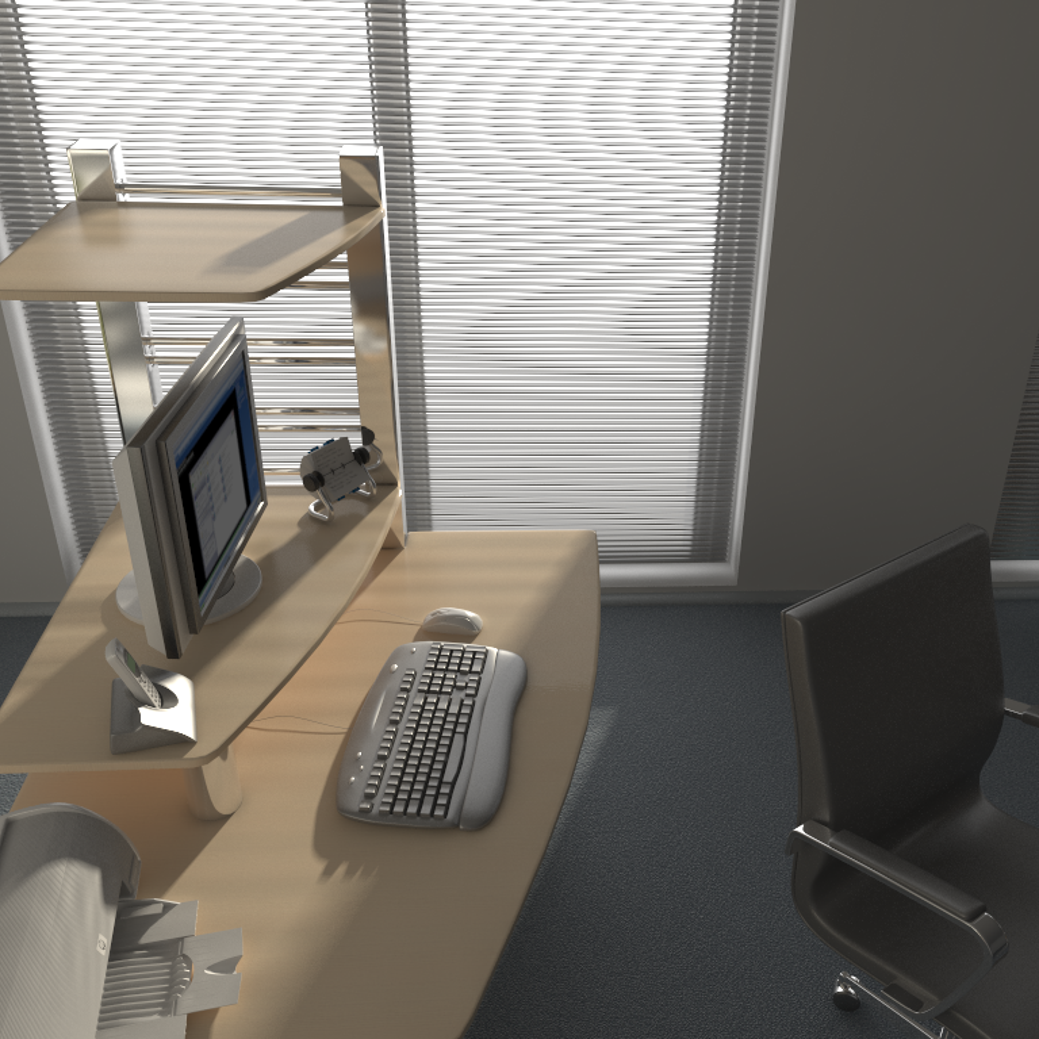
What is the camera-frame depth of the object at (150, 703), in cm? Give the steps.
Edge pixels: (117, 639), (117, 753)
Real size across the view ≈ 17.2 cm
Apparent size = 753 - 639 = 114 px
Focal length ≈ 1200 px
Distance from the camera = focal length × real size / apparent size = 1200 × 17.2 / 114 = 181.1 cm
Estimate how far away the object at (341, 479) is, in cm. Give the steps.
Edge pixels: (303, 485), (381, 453)
Real size across the view ≈ 16.7 cm
Apparent size = √((381 - 303)² + (485 - 453)²) = 84 px
Distance from the camera = focal length × real size / apparent size = 1200 × 16.7 / 84 = 238.6 cm
